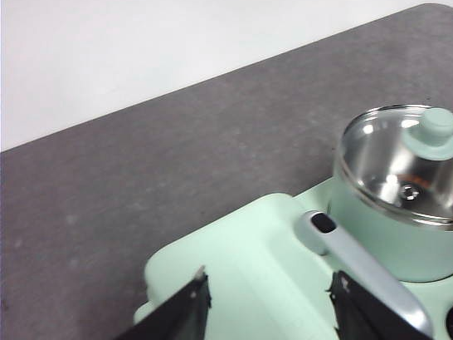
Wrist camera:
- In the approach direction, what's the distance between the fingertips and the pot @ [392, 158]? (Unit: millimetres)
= 261
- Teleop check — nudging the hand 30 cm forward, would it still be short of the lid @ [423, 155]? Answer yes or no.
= no
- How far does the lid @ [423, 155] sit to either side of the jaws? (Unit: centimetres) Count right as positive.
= +13.0
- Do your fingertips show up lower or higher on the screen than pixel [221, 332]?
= higher
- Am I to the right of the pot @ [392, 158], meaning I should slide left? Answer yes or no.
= no
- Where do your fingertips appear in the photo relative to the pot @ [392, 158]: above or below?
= below
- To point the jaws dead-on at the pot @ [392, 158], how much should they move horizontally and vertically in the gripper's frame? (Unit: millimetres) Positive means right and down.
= +119, +28
